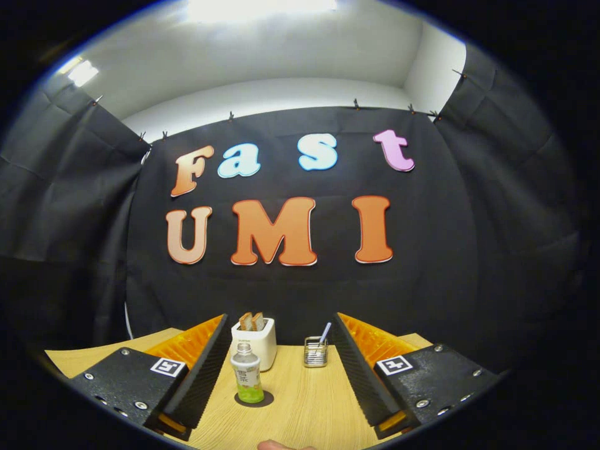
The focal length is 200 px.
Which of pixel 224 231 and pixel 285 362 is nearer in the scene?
pixel 285 362

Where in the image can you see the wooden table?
(308, 406)

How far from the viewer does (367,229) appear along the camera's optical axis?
69.3 cm

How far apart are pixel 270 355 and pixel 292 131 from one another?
1.008m

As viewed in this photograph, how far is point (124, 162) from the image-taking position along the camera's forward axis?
2.746ft

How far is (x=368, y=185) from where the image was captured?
2.420 feet

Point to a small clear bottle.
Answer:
(245, 374)

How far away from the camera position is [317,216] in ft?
2.395

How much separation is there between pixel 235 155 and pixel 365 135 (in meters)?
0.612

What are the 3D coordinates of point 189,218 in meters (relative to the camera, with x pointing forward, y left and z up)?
(0.823, 0.495, 0.038)

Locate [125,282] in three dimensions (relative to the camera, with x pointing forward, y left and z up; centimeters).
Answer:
(73.7, 90.2, -34.0)

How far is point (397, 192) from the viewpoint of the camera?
0.716m

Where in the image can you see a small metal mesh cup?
(315, 352)

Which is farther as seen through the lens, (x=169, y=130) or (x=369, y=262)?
(x=169, y=130)

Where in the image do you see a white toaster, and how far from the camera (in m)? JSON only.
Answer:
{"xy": [255, 341], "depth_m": 0.410}

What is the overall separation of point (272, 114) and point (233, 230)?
29.40 inches

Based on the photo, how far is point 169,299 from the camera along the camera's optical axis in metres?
0.739

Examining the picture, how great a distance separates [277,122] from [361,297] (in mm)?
976

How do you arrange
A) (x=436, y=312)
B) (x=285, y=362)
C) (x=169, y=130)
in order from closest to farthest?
(x=285, y=362) < (x=436, y=312) < (x=169, y=130)

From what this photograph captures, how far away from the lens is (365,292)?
64.2 cm

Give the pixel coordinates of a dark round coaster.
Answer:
(267, 400)

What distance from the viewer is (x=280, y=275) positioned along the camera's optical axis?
2.287 ft
